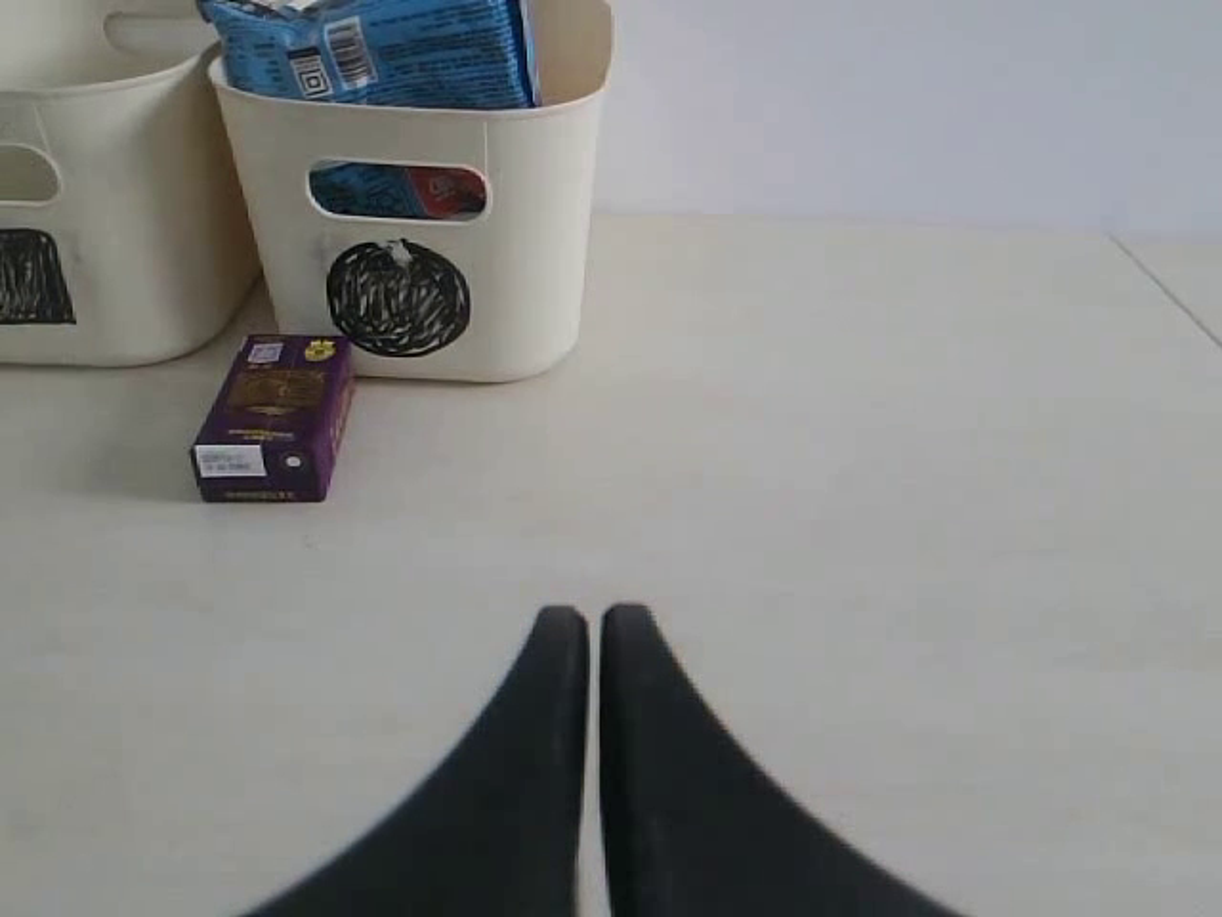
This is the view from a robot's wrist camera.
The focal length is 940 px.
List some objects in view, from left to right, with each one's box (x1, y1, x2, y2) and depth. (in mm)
- white plastic bin: [0, 0, 258, 365], 433 mm
- purple box: [191, 334, 355, 502], 391 mm
- blue snack bag: [200, 0, 538, 218], 421 mm
- white plastic bin: [210, 0, 613, 382], 441 mm

